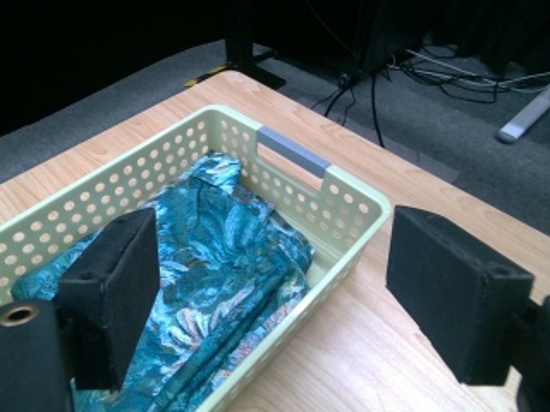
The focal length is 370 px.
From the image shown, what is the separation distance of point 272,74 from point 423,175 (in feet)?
4.820

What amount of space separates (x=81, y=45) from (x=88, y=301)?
161.8cm

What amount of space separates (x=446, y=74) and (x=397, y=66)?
22.4 centimetres

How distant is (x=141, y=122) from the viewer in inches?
19.17

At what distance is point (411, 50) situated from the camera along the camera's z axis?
1988mm

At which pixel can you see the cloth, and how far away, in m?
[220, 258], 0.327 m

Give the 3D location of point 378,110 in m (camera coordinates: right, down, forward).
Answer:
(0.441, -0.409, 1.649)

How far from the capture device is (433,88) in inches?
70.00

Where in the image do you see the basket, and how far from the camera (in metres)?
[346,215], 0.330 metres

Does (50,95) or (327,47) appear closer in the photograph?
(50,95)

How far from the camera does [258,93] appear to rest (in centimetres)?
53.8

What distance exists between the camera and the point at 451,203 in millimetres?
416

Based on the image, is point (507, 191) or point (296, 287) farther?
point (507, 191)

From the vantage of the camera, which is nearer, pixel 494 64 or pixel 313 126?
pixel 313 126

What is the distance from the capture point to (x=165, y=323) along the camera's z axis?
0.286 m

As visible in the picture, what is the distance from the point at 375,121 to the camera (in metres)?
1.601

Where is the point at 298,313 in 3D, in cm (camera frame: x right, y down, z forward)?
(1.4, 6.7, 23.6)

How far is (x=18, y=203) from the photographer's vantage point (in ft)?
1.259

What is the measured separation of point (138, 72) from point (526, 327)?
74.09 inches
